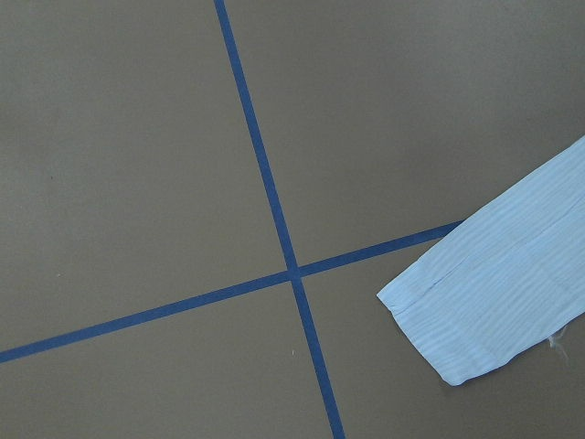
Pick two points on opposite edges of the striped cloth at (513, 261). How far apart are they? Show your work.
Physical size ≈ 12.2 cm
Endpoints: (477, 212), (561, 328)
Size in pixels = √((561 − 477)² + (328 − 212)²) = 143 px
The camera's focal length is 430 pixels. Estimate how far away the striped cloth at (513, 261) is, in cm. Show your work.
Depth = focal length × physical size / size in pixels = 430 × 12.2 / 143 = 36.7 cm
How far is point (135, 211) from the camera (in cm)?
41.3
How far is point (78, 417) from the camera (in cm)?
38.2
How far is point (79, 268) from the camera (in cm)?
40.6
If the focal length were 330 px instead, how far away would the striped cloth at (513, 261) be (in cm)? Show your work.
Depth = focal length × physical size / size in pixels = 330 × 12.2 / 143 = 28.2 cm
